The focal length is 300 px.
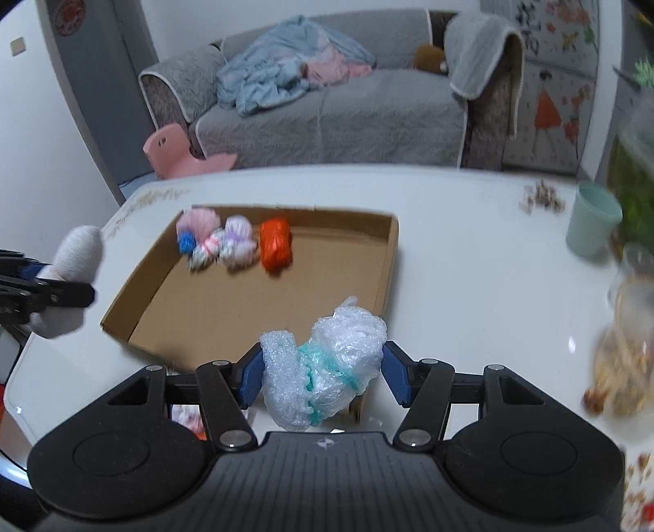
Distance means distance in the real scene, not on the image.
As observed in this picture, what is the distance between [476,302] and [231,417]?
286mm

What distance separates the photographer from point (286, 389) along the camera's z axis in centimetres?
11.6

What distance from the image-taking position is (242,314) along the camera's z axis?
31.4cm

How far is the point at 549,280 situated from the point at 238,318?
1.151 ft

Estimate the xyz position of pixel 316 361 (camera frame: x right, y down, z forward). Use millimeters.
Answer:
(-6, 31, 124)

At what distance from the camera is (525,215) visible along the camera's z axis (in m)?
0.345

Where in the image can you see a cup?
(593,225)

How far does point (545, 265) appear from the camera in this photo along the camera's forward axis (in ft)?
0.963

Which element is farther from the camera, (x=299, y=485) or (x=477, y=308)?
(x=477, y=308)

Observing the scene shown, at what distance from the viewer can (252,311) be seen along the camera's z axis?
314 millimetres

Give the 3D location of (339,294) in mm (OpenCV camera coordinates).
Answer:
(8, 6, 311)

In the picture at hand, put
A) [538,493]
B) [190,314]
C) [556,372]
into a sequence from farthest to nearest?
[190,314]
[556,372]
[538,493]

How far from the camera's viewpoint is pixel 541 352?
23.9 cm

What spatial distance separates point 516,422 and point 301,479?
2.00 inches

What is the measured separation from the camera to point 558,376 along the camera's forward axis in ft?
0.713

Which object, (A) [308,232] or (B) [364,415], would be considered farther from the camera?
(A) [308,232]

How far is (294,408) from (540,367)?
0.243m

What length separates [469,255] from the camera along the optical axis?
328 millimetres
